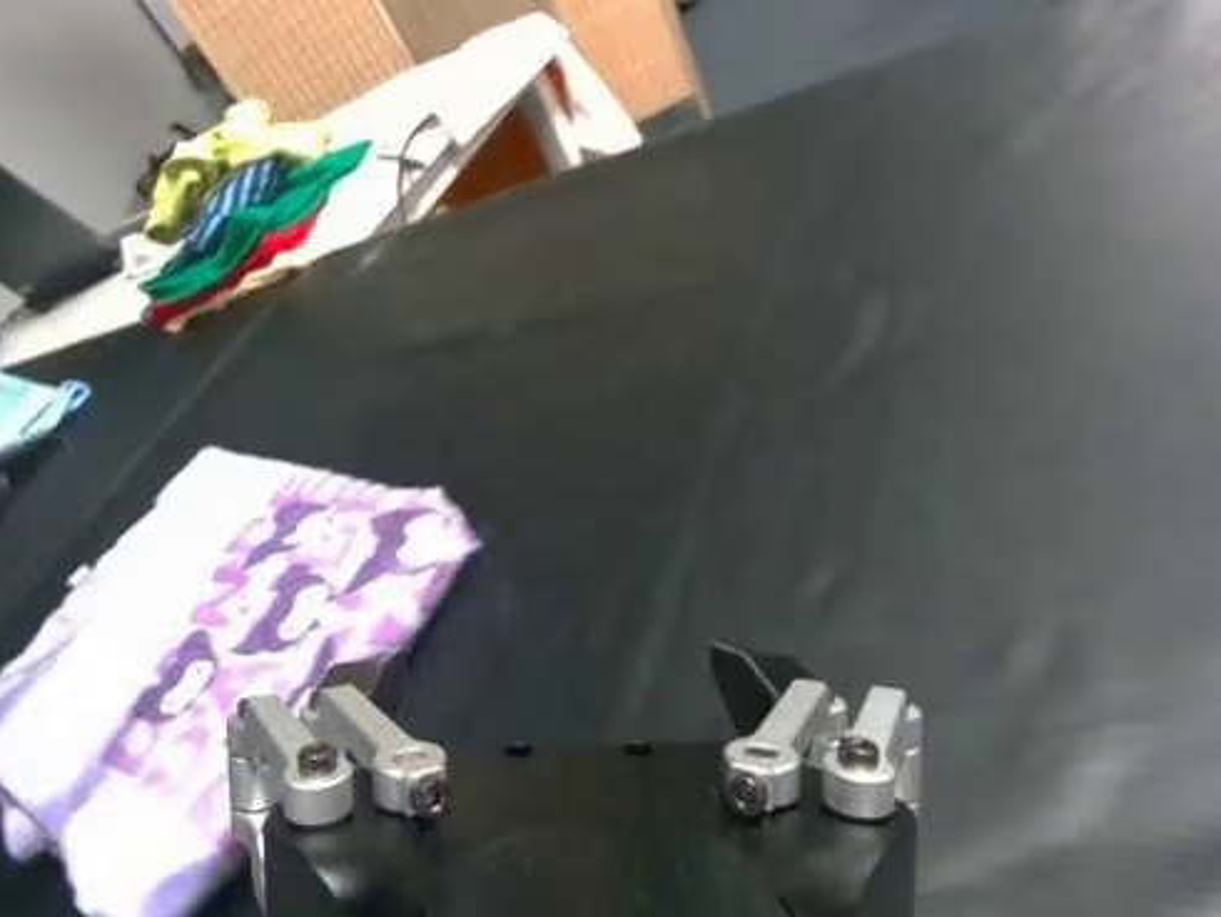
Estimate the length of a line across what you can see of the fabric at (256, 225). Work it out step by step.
Physical size ~ 32.0 cm
Edges: (157, 300), (365, 145)
Size in the image = sqrt((365 - 157)**2 + (300 - 145)**2) = 259 px
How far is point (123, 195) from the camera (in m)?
3.646
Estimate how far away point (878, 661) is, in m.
0.235
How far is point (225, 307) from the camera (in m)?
0.890
